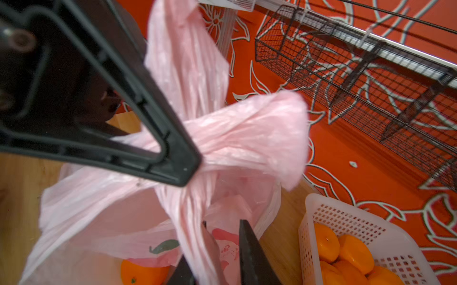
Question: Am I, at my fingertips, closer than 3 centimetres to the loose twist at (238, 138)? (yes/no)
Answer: No.

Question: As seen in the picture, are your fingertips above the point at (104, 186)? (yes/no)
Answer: No.

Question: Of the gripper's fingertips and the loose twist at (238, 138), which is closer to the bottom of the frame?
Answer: The gripper's fingertips.

